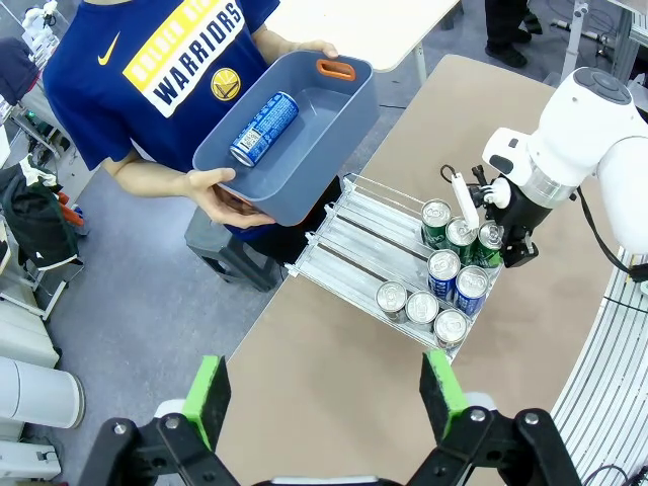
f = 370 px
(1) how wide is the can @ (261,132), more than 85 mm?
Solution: No.
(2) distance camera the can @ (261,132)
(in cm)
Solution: Roughly 56.5 cm from the viewpoint.
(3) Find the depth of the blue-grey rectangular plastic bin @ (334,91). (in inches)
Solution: Depth: 24.3 in.
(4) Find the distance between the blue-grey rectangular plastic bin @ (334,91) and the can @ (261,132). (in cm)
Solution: Looks like 16.0 cm.
